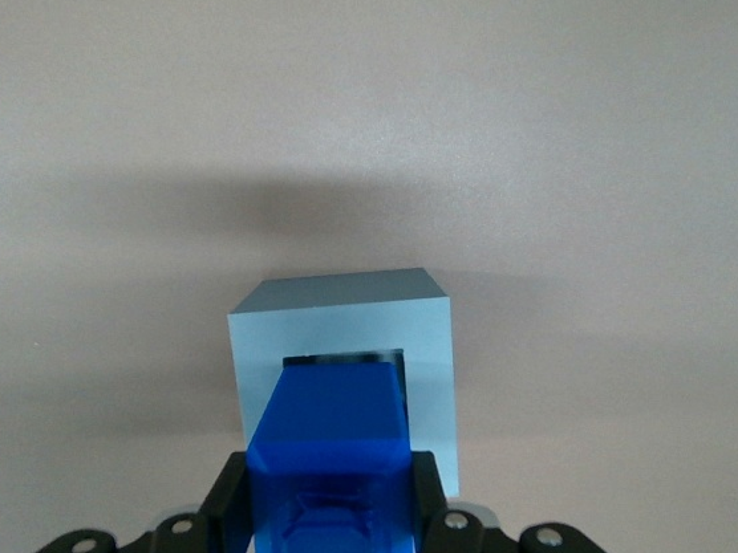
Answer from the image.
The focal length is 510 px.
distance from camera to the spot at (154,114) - 27.2 centimetres
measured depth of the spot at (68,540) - 9.9 centimetres
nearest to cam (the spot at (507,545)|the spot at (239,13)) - The spot at (507,545)
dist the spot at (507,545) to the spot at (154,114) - 26.3 centimetres
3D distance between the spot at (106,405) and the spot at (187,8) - 22.3 centimetres
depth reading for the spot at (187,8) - 26.6 centimetres
